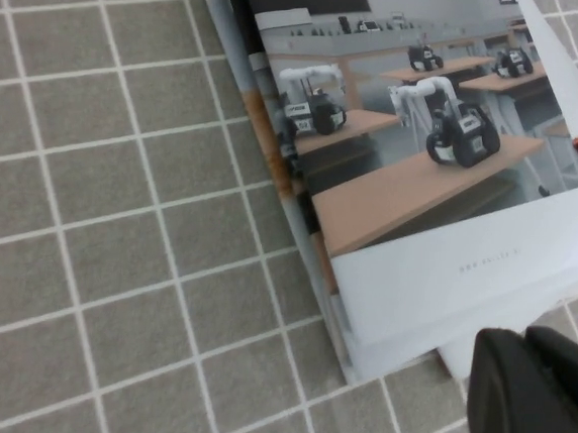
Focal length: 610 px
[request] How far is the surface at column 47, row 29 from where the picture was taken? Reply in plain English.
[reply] The z-distance from the camera to the surface at column 47, row 29 is 31.5 centimeters.
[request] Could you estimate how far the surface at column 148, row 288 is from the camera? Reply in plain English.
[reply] The surface at column 148, row 288 appears at a camera distance of 29.6 centimeters.
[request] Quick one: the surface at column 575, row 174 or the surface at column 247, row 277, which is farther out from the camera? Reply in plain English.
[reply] In this photo, of the surface at column 247, row 277 and the surface at column 575, row 174, the more distant one is the surface at column 575, row 174.
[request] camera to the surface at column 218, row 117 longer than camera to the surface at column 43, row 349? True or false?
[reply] true
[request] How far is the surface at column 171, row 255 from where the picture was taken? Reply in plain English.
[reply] The image puts the surface at column 171, row 255 at a depth of 30.5 centimeters.
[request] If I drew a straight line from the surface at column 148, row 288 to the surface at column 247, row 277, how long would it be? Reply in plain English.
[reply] From the surface at column 148, row 288 to the surface at column 247, row 277 it is 5.1 centimeters.
